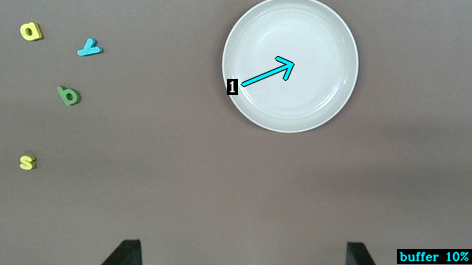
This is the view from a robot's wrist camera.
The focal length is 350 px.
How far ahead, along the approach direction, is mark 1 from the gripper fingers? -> 37.6 centimeters
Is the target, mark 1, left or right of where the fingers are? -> Right
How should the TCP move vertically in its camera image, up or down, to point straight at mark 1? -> Up
